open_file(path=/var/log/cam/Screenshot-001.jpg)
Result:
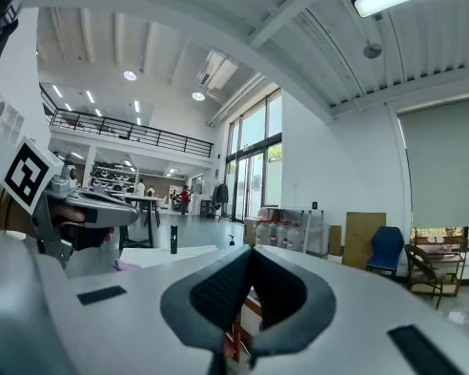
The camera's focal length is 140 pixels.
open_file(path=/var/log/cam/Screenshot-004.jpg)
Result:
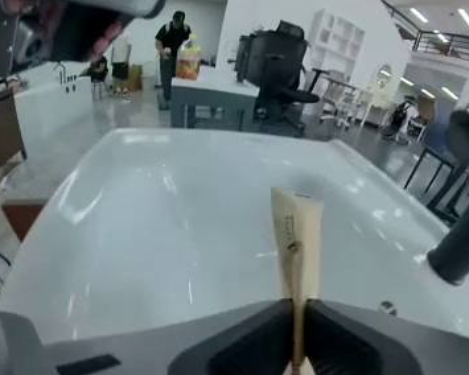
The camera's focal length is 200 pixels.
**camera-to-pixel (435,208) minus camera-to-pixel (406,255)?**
0.81 m.

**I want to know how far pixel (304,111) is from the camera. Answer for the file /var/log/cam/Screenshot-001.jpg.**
2.64 m.

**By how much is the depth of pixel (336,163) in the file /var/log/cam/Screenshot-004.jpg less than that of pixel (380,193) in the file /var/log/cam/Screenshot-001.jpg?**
1.14 m.

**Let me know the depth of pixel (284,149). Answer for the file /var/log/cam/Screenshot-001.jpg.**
3.11 m.

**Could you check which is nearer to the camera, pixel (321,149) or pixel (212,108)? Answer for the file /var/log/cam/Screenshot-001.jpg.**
Pixel (321,149).

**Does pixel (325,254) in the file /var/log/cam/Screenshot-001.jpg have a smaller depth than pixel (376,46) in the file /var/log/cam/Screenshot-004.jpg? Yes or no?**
Yes.

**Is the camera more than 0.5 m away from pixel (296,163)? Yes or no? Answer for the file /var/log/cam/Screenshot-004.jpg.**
No.

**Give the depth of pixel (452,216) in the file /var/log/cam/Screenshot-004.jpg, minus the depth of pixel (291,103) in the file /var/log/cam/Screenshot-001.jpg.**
-2.08 m.

